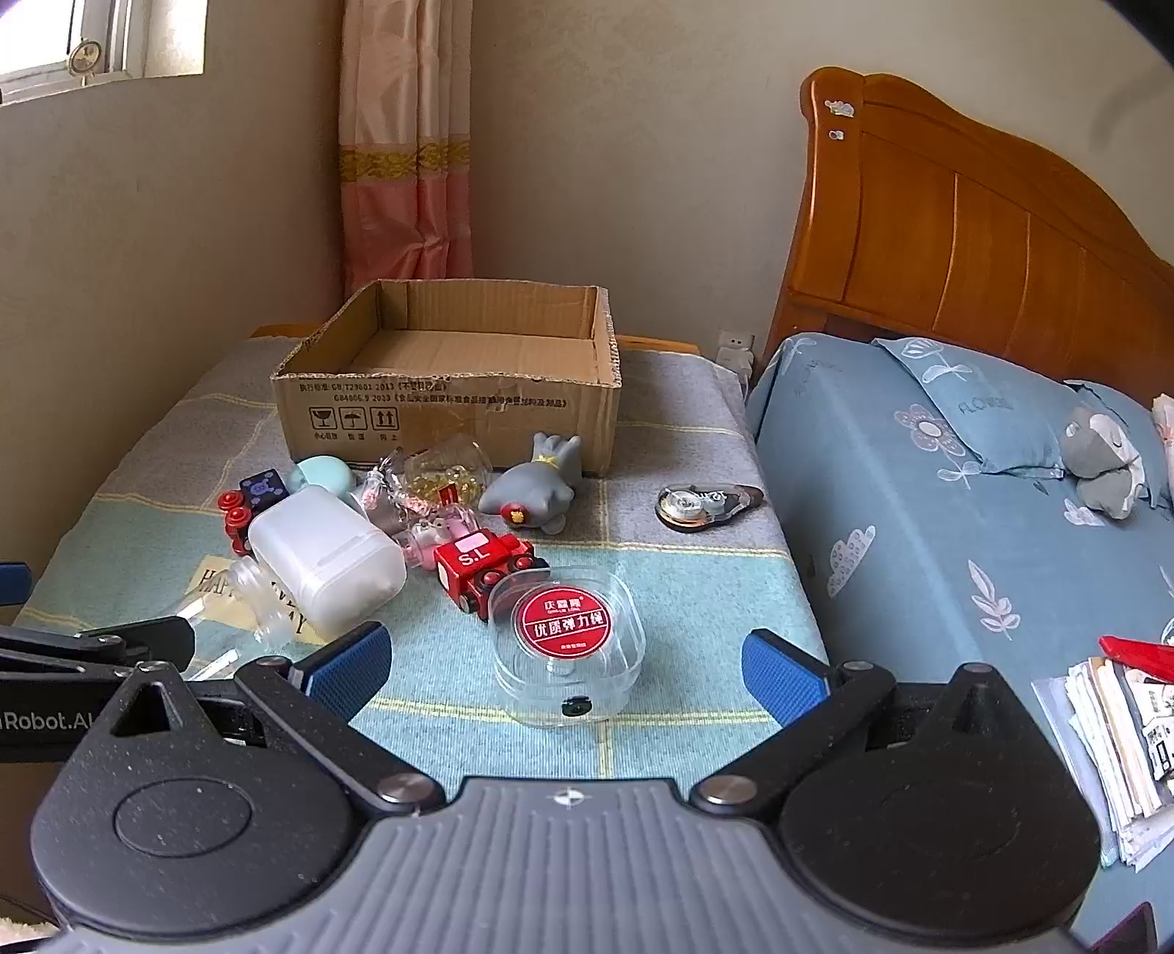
I need the actual distance from the brown cardboard box seen at (446, 349) to the red toy train seen at (470, 564), not the on-screen one.
A) 31.0 centimeters B) 64.8 centimeters
Answer: A
Tell me how wide the red label seen at (560, 621) is.
A) 6.9 centimeters B) 4.6 centimeters C) 10.4 centimeters D) 3.0 centimeters
Answer: B
Depth-wise, which is further back, the wooden headboard seen at (935, 223) or the brown cardboard box seen at (446, 349)?
A) the wooden headboard B) the brown cardboard box
Answer: A
Find the depth of the red toy train seen at (470, 564).
A) 63.4 centimeters B) 29.8 centimeters C) 6.6 centimeters D) 14.0 centimeters
Answer: B
Tell me the distance from the viewpoint to the red label seen at (560, 621).
A) 13.0 centimeters B) 26.0 centimeters C) 52.1 centimeters D) 104.5 centimeters
Answer: B
Please give distance of the wooden headboard seen at (935, 223) from the red label seen at (560, 621).
A) 232.8 centimeters B) 121.3 centimeters C) 446.8 centimeters
Answer: B
